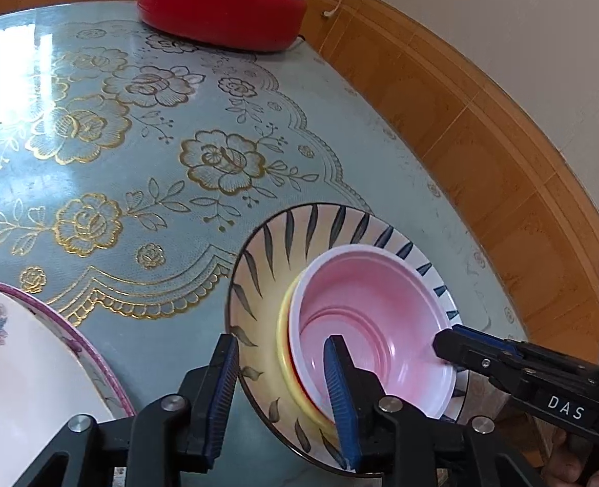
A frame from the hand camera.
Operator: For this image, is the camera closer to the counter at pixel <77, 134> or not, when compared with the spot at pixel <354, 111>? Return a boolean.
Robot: True
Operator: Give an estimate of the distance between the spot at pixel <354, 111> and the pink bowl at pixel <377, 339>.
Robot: It's about 41.2cm.
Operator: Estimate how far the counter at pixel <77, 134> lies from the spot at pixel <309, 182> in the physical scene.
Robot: Just about 24.2cm.
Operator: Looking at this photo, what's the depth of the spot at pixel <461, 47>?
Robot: Close to 92.2cm.
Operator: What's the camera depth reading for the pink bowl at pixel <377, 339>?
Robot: 20.7cm from the camera.
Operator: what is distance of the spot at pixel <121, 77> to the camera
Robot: Roughly 30.8cm.
